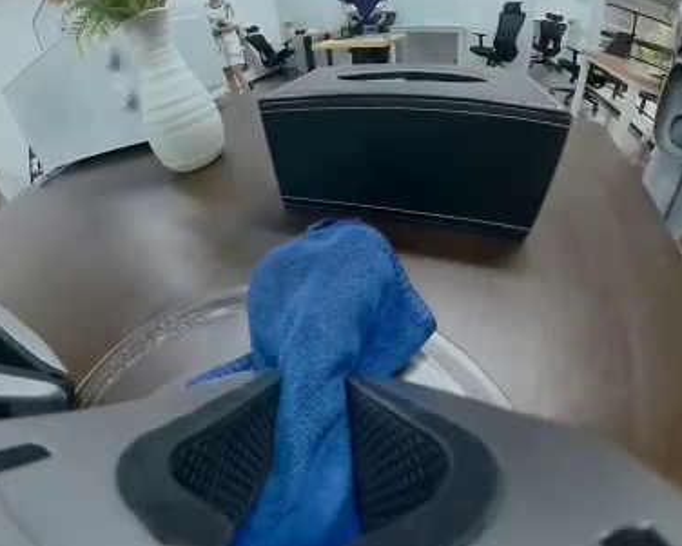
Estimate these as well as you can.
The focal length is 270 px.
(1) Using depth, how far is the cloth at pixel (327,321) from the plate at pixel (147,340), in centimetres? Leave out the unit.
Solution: 12.9
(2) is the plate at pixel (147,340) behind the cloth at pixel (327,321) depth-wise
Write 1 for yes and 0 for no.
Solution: 1
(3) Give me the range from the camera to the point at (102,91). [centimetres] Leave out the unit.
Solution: 31.3
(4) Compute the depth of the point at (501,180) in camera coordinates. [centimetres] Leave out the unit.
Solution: 15.9
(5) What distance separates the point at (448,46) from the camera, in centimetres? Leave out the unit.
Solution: 297.6
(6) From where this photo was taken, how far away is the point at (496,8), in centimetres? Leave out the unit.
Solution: 262.1
